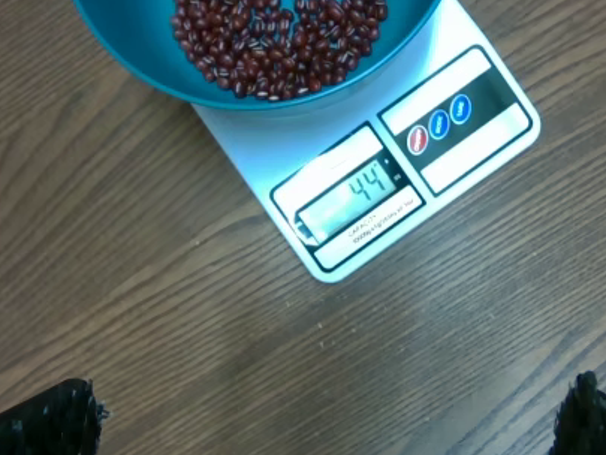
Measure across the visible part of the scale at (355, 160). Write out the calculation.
True span ≈ 15.2 cm
Opposite edges: (259, 200), (486, 40)
Apparent span = √((486 - 259)² + (200 - 40)²) = 278 px
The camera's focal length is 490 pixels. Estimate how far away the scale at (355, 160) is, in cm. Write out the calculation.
Distance = focal length × true span / apparent span = 490 × 15.2 / 278 = 26.8 cm
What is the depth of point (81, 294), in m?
0.292
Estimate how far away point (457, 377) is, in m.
0.275
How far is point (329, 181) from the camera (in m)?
0.266
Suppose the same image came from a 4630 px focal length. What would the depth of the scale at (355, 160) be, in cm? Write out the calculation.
Distance = focal length × true span / apparent span = 4630 × 15.2 / 278 = 253.2 cm
